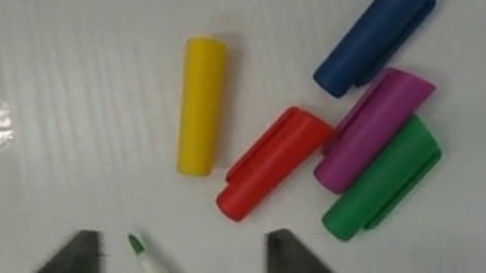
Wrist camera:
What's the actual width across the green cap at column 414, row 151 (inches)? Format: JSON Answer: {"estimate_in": 0.6}
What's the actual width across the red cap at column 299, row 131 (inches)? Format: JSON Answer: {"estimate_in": 0.5}
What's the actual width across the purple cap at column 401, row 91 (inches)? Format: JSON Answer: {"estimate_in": 0.6}
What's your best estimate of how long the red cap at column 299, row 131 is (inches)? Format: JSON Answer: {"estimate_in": 1.6}
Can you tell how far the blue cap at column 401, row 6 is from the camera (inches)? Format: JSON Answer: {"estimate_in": 7.7}
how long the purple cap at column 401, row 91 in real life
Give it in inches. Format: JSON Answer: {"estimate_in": 1.6}
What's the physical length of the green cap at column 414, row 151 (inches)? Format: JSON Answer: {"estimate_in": 1.6}
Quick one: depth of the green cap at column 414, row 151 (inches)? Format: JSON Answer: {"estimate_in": 8.0}
